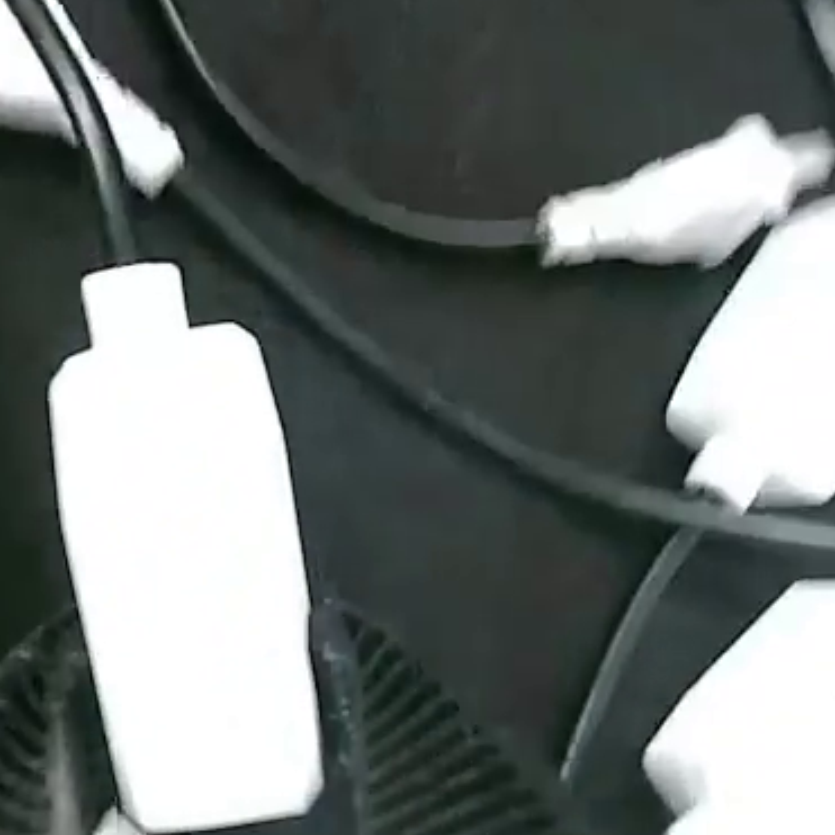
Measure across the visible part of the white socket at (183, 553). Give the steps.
Real span ≈ 6.3 cm
Edges: (139, 263), (225, 826)
Span in pixels = √((225 − 139)² + (826 − 263)²) = 570 px
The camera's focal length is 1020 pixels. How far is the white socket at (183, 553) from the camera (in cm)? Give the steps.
Distance from the camera = focal length × real span / span in pixels = 1020 × 6.3 / 570 = 11.3 cm
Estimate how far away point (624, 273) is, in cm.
18.6
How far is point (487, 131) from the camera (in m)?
0.18
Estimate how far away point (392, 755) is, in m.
0.10
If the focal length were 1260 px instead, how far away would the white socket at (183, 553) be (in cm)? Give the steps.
Distance from the camera = focal length × real span / span in pixels = 1260 × 6.3 / 570 = 13.9 cm
